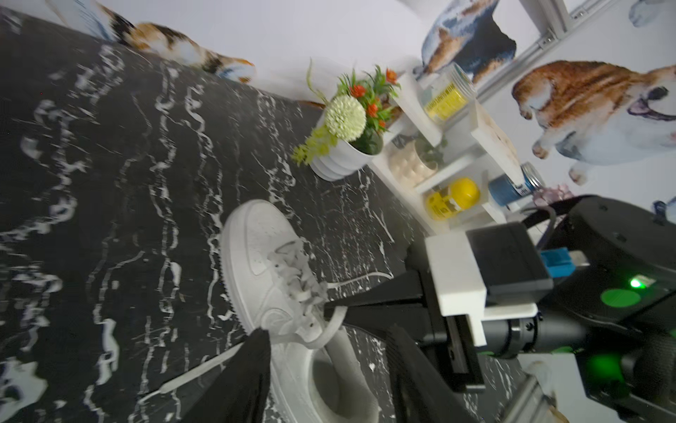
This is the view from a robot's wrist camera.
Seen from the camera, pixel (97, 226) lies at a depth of 0.259 metres.
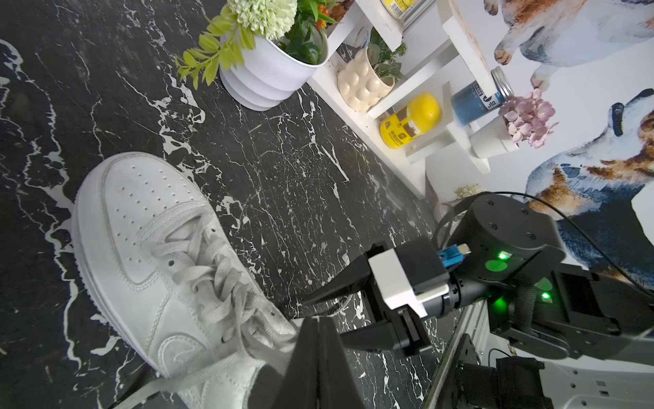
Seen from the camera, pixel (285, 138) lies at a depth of 0.365 metres.
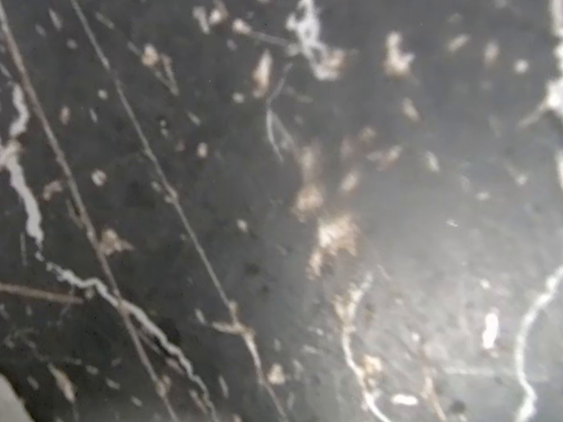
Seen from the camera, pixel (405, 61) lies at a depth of 0.082 metres.
